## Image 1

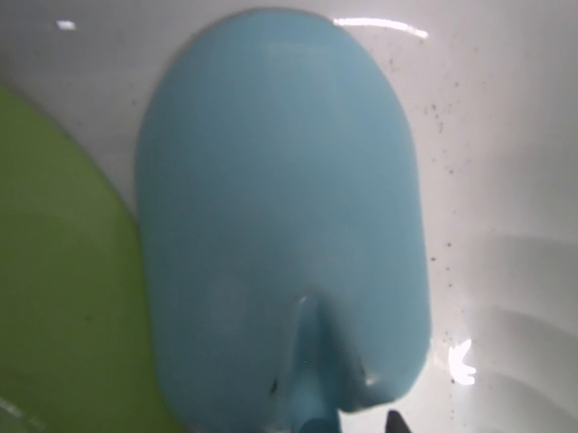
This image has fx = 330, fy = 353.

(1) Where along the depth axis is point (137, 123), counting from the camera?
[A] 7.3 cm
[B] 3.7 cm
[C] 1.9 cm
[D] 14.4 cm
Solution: A
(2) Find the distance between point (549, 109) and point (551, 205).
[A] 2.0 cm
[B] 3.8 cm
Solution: A
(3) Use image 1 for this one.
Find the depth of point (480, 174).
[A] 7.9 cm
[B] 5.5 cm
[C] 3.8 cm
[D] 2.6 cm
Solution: A
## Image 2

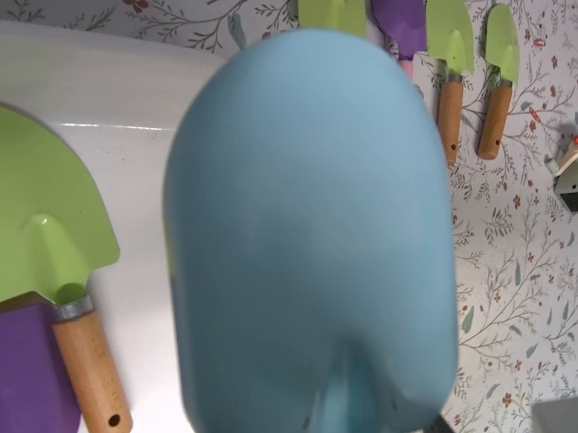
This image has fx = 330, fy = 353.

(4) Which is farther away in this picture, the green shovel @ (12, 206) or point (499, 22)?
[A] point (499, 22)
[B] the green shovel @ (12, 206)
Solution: A
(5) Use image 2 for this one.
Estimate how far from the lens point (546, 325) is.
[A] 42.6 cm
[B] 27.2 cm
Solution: A
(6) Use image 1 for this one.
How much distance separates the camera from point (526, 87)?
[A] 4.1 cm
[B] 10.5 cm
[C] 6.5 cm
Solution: C
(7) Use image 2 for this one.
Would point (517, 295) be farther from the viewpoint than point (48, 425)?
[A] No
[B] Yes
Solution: B
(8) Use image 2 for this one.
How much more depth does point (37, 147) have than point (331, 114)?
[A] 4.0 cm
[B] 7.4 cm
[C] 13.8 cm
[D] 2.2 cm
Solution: C
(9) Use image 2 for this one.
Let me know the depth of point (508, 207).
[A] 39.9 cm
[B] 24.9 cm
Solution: A
